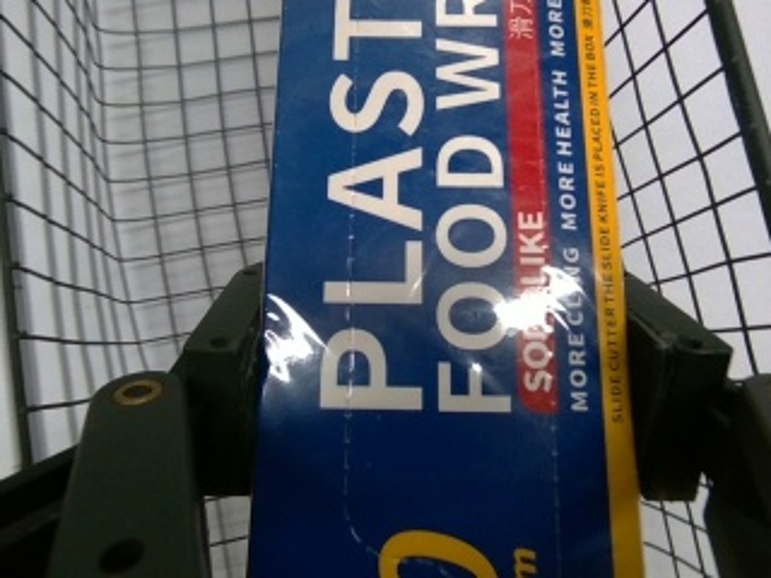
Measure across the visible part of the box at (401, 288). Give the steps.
Physical span ≈ 5.4 cm
Endpoints: (266, 288), (620, 288)
Span in the image = 620 − 266 = 354 px
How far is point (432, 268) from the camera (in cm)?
8.0
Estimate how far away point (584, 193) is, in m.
0.08
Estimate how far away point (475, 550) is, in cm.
7.1
